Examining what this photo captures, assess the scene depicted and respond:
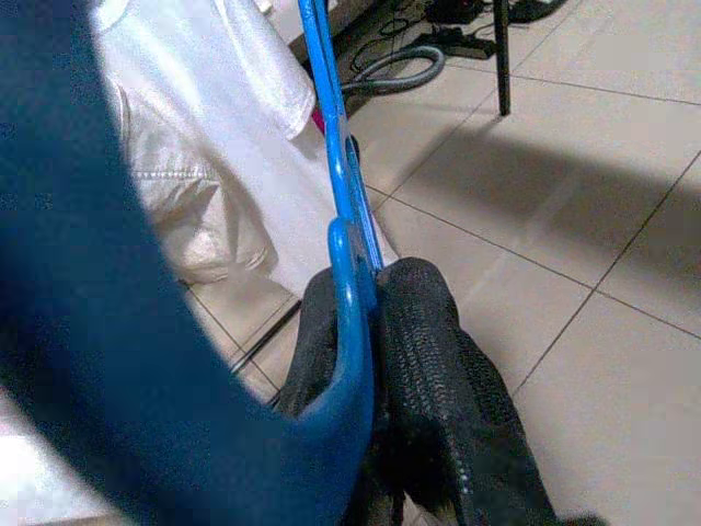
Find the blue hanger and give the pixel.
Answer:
[347,209]

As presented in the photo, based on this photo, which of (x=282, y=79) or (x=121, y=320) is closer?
(x=121, y=320)

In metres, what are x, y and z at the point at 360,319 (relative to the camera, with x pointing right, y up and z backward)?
(0.001, -0.009, -0.067)

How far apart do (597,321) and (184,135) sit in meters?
0.764

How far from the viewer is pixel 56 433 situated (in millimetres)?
46

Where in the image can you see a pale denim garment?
(207, 237)

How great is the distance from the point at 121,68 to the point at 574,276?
2.762 ft

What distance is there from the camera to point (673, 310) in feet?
2.658

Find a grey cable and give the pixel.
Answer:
(411, 69)

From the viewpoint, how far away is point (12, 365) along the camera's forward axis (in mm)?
46

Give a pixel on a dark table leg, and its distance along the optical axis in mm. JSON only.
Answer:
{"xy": [500, 55], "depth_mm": 1115}

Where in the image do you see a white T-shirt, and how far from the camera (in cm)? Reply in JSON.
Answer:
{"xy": [207, 99], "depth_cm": 54.2}

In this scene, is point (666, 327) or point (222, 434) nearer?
point (222, 434)

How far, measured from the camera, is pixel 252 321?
3.165 feet

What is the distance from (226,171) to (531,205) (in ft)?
2.310

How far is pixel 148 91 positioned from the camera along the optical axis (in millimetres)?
490

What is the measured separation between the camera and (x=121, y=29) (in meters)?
0.454

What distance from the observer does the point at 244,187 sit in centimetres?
64.5

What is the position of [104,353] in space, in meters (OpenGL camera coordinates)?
(-0.026, -0.010, -0.046)

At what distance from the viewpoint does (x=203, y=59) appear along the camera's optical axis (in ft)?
1.670

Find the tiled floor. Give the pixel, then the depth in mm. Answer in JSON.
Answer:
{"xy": [548, 218], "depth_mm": 977}

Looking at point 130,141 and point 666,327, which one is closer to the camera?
point 130,141

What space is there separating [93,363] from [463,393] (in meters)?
0.043
